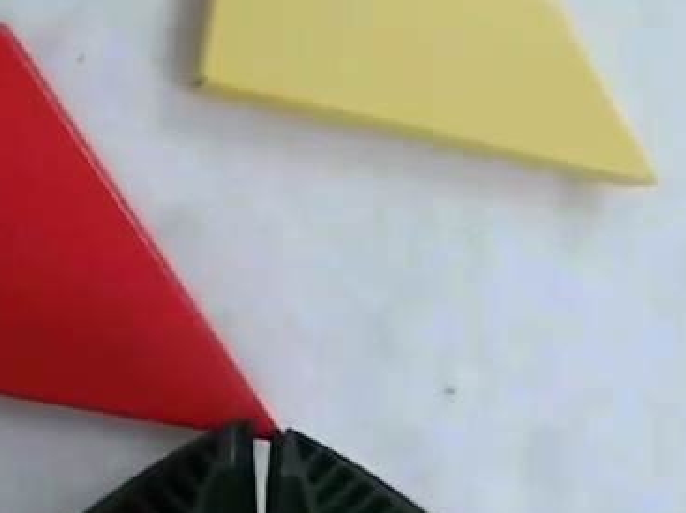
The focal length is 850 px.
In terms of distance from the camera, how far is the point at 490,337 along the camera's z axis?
140 mm

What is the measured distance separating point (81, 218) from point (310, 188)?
0.116 ft

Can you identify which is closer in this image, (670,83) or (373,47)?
(373,47)

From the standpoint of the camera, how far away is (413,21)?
4.80 inches

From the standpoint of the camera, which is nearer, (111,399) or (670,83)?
(111,399)

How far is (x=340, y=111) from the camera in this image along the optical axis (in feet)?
0.397

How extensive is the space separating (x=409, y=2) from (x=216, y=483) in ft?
0.232

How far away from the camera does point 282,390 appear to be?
13.2 cm

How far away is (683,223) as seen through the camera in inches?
5.76

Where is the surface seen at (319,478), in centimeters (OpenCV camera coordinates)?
(-0.3, 3.0, 11.4)

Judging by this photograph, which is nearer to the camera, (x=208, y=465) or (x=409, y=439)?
(x=208, y=465)

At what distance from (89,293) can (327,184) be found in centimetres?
4.0

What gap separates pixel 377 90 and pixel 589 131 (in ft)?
0.106

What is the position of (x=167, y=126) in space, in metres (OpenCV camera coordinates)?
(-0.026, -0.019, 0.125)

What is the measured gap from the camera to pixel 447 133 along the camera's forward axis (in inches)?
4.90

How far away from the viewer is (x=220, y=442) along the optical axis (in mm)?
117

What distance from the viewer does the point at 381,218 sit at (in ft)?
0.440

